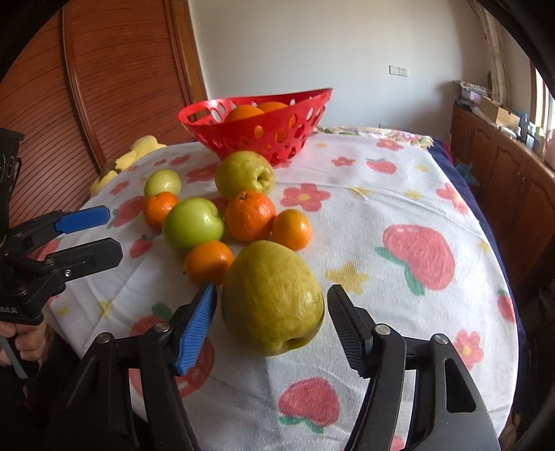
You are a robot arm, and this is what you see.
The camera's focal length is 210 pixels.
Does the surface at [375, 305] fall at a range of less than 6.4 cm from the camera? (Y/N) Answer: N.
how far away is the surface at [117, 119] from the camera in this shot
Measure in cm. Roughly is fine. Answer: 70
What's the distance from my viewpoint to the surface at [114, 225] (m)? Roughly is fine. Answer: 0.25
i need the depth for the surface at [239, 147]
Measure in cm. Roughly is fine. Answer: 25
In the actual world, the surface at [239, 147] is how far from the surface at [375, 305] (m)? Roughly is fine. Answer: 0.23
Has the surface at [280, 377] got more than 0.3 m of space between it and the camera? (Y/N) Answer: N.
